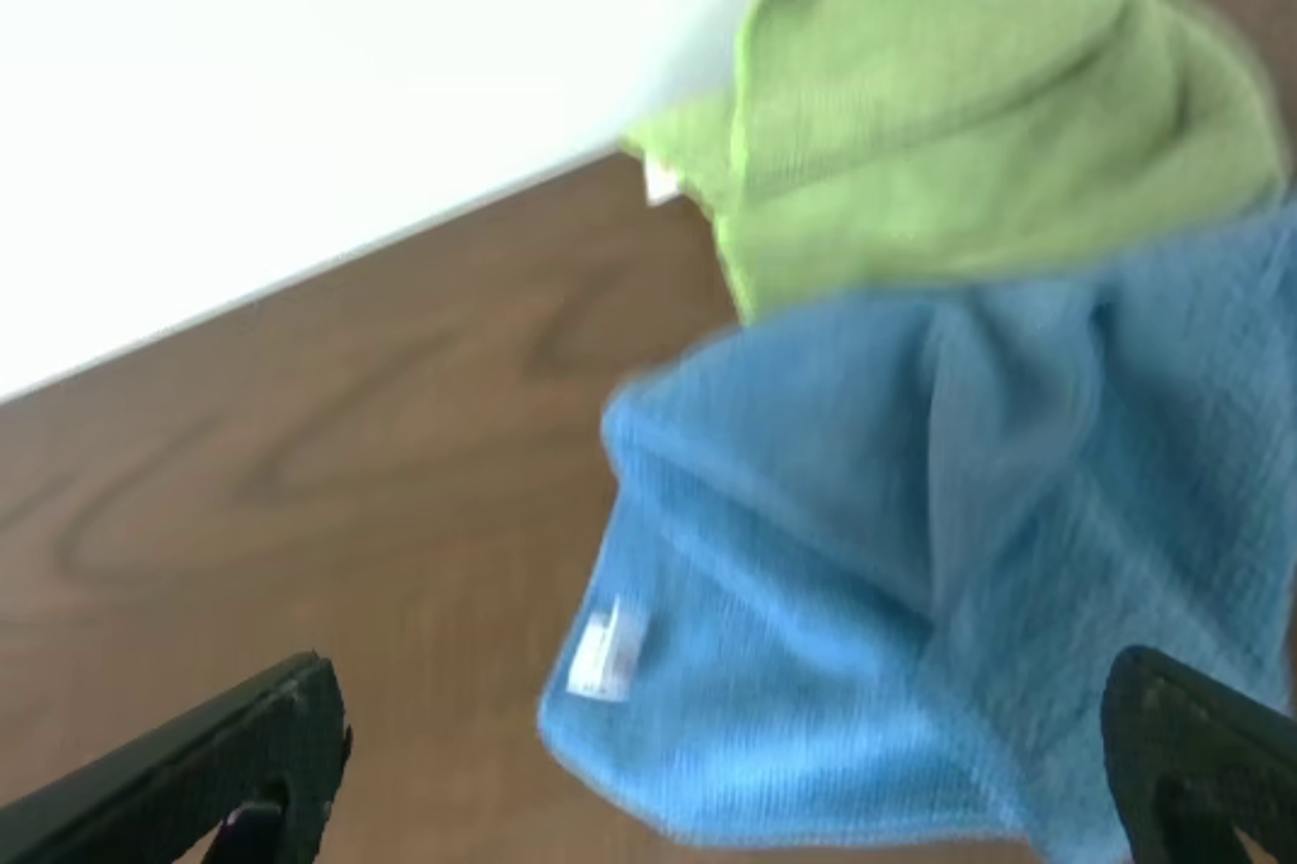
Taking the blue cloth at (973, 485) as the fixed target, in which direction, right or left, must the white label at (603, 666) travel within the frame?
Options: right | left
right

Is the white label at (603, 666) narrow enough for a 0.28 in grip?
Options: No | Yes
No

